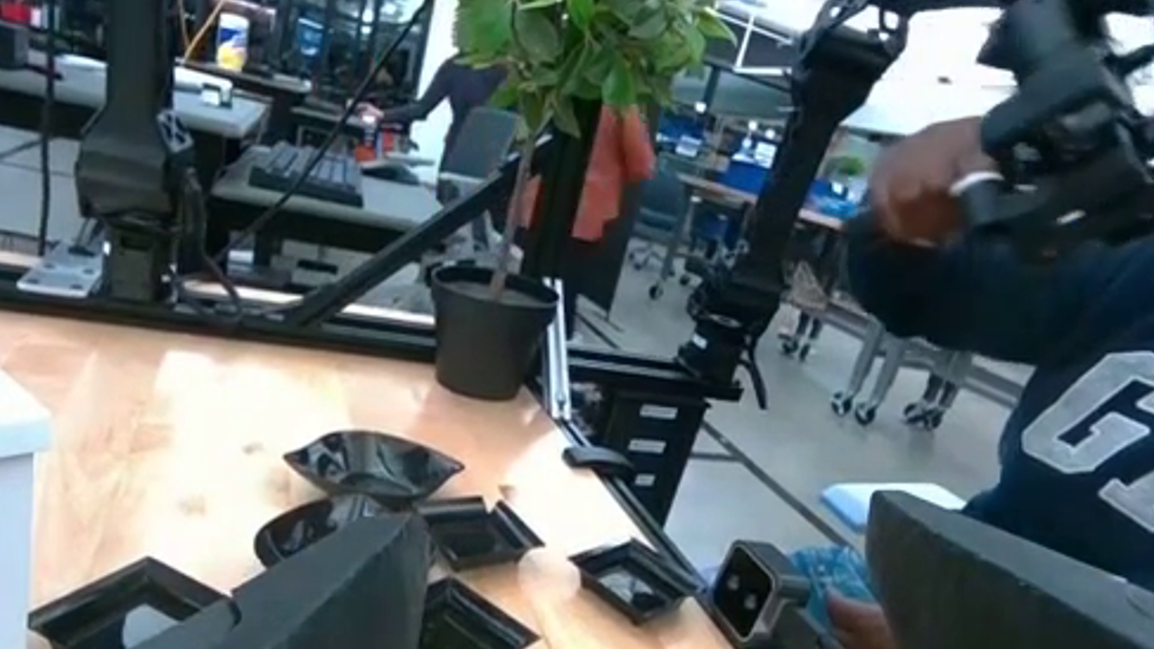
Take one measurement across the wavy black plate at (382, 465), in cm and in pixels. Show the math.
Physical span: about 9.8 cm
Edge pixels: (293, 452), (447, 480)
Apparent span = sqrt((447 - 293)^2 + (480 - 452)^2) = 157 px
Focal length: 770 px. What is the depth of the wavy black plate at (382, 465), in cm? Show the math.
Depth = focal length * physical span / apparent span = 770 * 9.8 / 157 = 48.1 cm
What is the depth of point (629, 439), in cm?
88.2
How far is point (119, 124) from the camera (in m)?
0.597
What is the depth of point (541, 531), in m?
0.503
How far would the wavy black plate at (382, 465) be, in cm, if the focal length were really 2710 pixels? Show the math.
Depth = focal length * physical span / apparent span = 2710 * 9.8 / 157 = 169.2 cm
